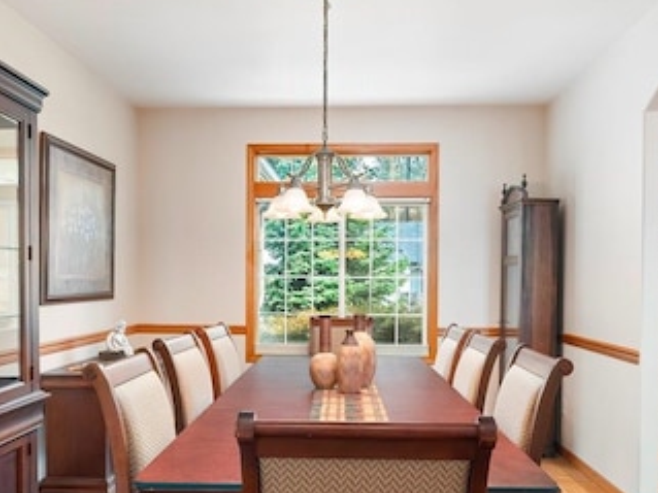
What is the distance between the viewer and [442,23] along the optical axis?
3367 mm

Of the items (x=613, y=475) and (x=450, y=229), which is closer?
(x=613, y=475)

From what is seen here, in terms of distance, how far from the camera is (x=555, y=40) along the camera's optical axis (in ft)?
11.9

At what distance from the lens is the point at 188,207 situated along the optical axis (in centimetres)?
507

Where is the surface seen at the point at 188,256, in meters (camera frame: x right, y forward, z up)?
(-1.14, 5.06, -0.09)

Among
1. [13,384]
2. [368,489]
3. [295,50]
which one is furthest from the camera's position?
[295,50]

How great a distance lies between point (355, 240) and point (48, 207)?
7.68 ft

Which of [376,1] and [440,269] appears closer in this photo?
[376,1]

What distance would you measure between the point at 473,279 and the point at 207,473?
12.2ft

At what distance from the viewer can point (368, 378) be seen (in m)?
2.54

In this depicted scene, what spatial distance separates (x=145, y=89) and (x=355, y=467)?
13.1 feet

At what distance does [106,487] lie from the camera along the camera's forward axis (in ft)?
11.0

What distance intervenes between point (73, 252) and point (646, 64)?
343 cm

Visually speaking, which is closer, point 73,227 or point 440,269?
point 73,227

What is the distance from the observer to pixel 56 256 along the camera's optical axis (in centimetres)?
372

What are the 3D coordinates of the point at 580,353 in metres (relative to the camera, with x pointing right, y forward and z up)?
(1.67, 4.10, -0.72)

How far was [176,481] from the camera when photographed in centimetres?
141

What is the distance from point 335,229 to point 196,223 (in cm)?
112

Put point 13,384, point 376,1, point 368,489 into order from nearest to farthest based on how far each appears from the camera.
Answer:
point 368,489 < point 13,384 < point 376,1

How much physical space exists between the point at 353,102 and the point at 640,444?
120 inches

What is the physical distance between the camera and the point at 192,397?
2539 millimetres

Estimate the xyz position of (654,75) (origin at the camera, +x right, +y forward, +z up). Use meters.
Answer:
(1.59, 3.10, 0.83)

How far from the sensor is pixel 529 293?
170 inches
